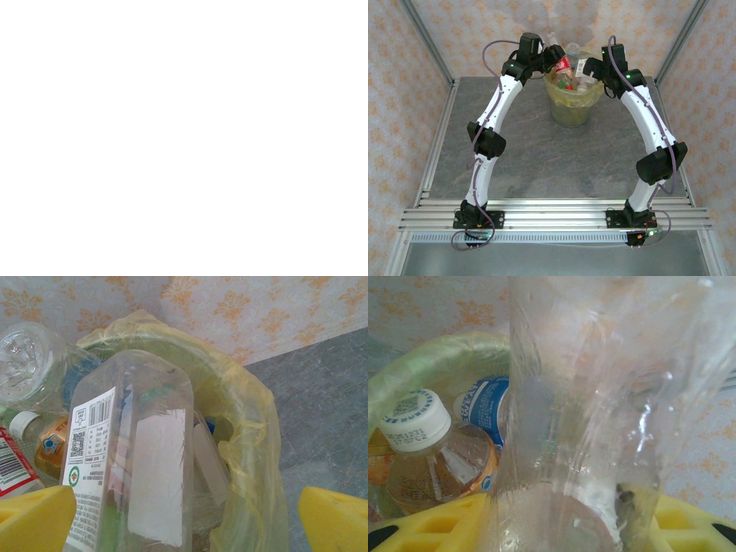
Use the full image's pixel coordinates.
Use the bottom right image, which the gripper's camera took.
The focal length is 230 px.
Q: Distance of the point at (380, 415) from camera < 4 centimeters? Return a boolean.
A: False
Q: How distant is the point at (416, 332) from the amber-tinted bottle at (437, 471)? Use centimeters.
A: Around 29.8 centimeters.
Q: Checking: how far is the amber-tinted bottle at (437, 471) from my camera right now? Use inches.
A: About 4.8 inches.
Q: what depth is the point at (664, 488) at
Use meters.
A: It's about 0.584 meters away.
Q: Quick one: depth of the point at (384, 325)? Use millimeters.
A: The camera is 317 millimeters from the point at (384, 325).
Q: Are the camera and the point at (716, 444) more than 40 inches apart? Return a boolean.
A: False
